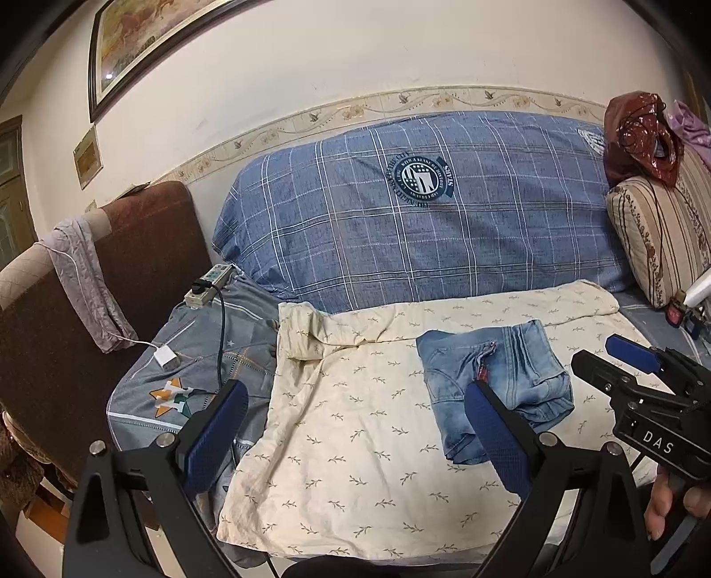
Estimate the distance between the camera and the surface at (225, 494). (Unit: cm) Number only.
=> 29.6
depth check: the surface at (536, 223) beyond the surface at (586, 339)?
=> Yes
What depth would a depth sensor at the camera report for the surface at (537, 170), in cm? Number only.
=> 50.9
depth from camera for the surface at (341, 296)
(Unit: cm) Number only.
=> 66.2
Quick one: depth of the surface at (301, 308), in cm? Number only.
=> 57.8
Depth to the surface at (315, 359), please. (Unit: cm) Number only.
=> 54.4
